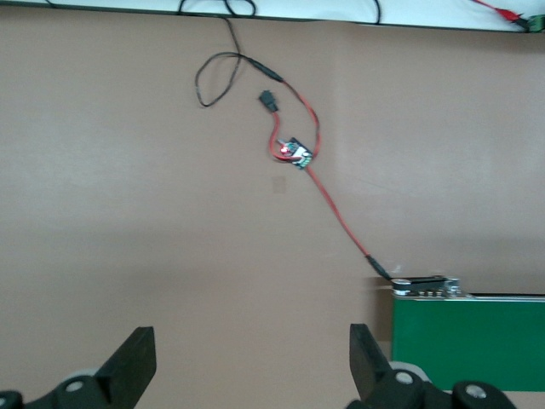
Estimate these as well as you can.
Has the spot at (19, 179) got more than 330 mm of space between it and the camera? yes
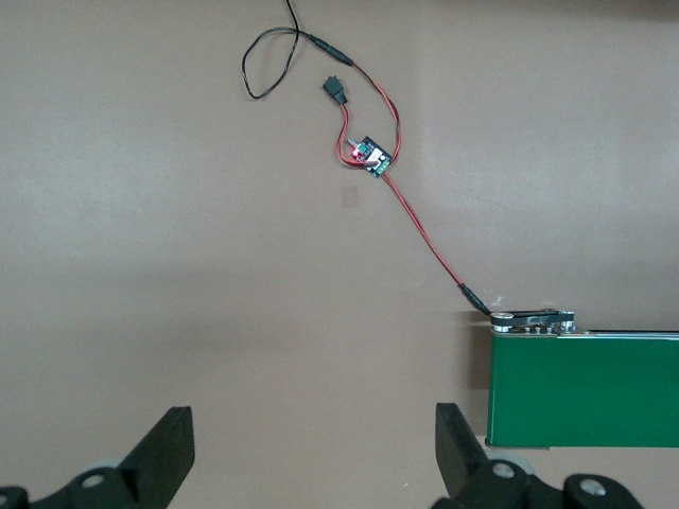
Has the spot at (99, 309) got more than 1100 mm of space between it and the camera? no
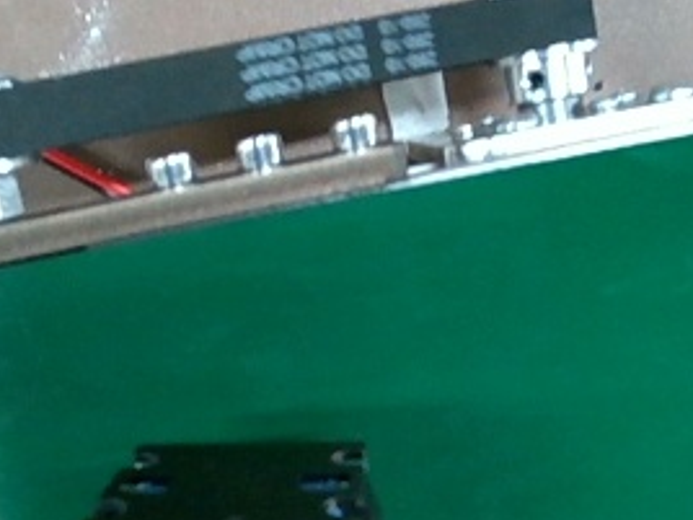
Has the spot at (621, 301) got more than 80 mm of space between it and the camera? yes
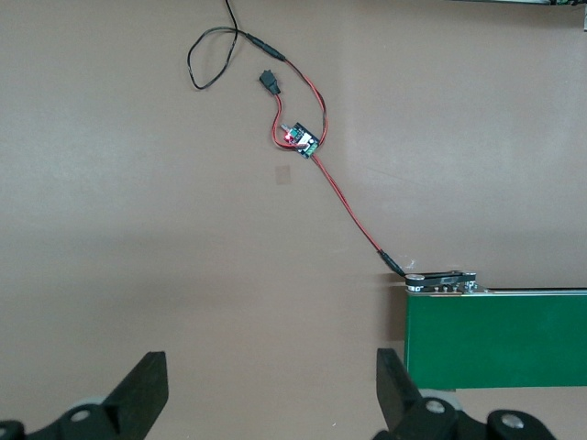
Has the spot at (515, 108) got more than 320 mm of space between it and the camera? yes
